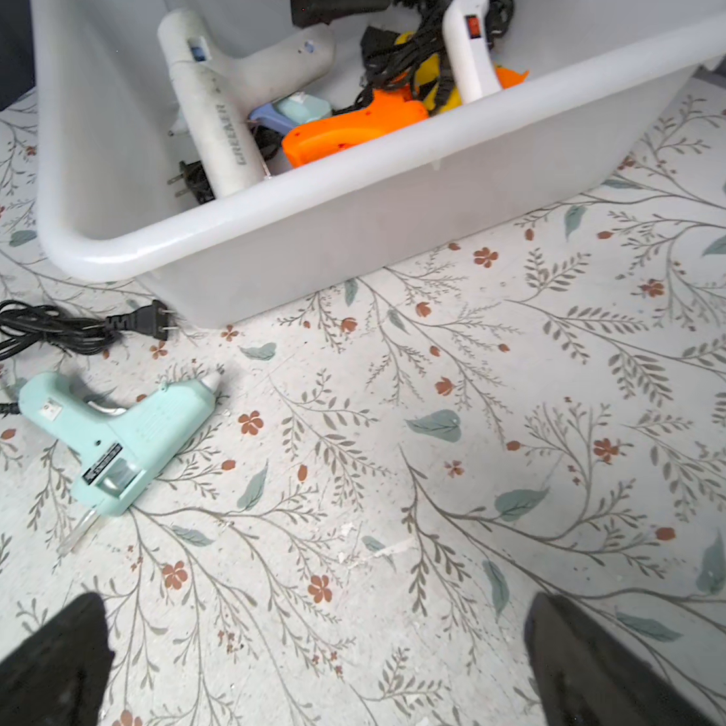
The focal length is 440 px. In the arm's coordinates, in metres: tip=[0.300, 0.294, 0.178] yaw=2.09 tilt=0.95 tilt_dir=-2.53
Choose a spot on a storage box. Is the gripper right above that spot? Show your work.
Storage box: pixel (396, 241)
Going straight down, the gripper lands at: (367, 614)
Gap right in the image ≈ 0.029 m
Gap up in the image ≈ 0.204 m
Image right, in the arm's axes = (cos(yaw), sin(yaw)) = (cos(2.09), sin(2.09)) = (-0.496, 0.868)
Image up, in the arm's axes = (-sin(yaw), cos(yaw)) = (-0.868, -0.496)
Move = gap right * image right + gap up * image up = 0.029 * (-0.496, 0.868) + 0.204 * (-0.868, -0.496) = (-0.191, -0.076) m
Target = tip + move = (0.300, 0.294) + (-0.191, -0.076) = (0.109, 0.218) m
Distance to move = sqrt((-0.191)^2 + (-0.076)^2) = 0.206 m
Lined up (within 0.02 m)? 0.206 >= 0.02, so no
